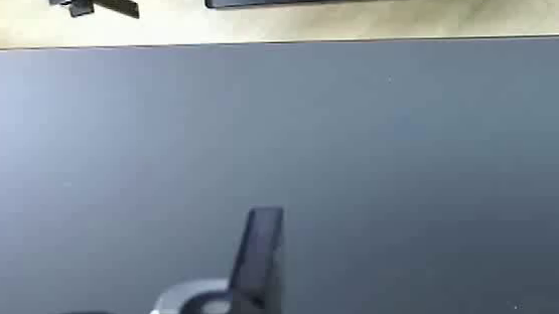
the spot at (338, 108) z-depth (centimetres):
58.5
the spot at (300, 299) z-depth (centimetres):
60.5
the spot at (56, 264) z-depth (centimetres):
63.9
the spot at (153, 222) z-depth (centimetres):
62.1
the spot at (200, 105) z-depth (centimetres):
60.5
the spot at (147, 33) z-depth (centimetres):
149.0
